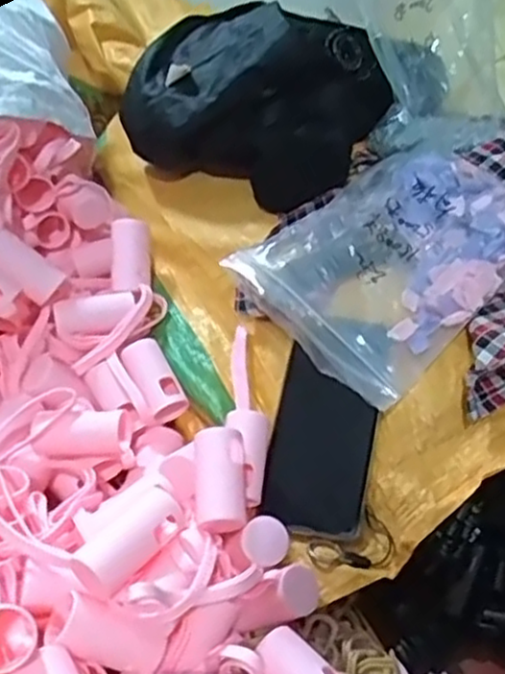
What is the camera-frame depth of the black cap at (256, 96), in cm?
63.7
